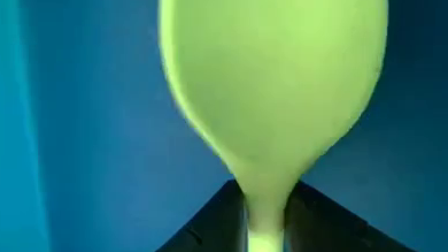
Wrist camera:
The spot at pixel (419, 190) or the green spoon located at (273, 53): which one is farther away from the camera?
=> The spot at pixel (419, 190)
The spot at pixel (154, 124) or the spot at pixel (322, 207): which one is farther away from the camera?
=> The spot at pixel (154, 124)
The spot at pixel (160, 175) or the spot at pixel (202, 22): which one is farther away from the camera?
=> The spot at pixel (160, 175)
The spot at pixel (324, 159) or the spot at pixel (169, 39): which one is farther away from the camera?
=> The spot at pixel (324, 159)
